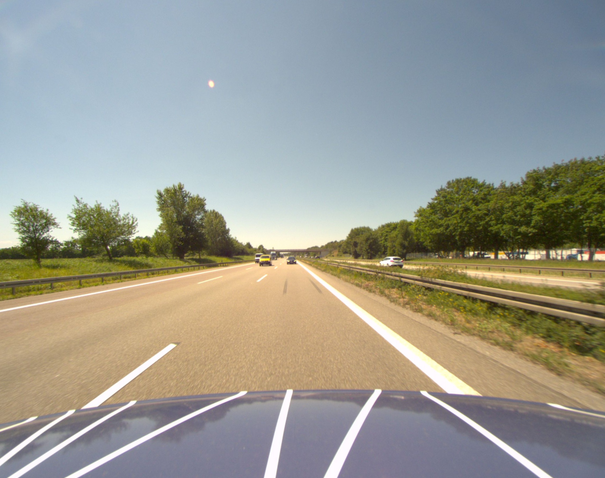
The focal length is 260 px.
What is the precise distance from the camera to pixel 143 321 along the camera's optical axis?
6774mm

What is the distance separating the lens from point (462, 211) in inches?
2012

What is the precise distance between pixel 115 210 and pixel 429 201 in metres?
64.5

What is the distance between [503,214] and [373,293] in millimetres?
45600

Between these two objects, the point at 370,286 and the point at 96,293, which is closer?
the point at 370,286

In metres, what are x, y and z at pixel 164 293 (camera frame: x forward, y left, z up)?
(12.35, 6.85, -2.73)

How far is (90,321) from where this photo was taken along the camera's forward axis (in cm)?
697

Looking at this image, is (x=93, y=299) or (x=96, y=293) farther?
(x=96, y=293)

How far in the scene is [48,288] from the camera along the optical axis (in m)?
15.3

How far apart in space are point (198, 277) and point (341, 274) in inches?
468

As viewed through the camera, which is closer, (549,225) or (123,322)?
(123,322)

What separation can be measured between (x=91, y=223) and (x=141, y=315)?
25.3 m

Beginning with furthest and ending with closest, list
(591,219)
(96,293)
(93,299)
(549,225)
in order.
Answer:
(549,225), (591,219), (96,293), (93,299)

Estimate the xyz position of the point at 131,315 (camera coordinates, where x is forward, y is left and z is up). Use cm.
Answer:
(755, 526, -236)

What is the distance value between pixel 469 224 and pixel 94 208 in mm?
58054

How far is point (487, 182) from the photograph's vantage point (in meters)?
63.0

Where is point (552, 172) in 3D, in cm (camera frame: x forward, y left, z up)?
(4172, -3690, 955)

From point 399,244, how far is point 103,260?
57.4m

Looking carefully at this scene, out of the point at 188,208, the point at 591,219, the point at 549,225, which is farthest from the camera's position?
the point at 188,208

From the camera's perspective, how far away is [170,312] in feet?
26.0

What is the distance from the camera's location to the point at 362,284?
13156 mm

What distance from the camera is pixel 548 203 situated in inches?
1415

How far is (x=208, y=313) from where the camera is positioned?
762 cm
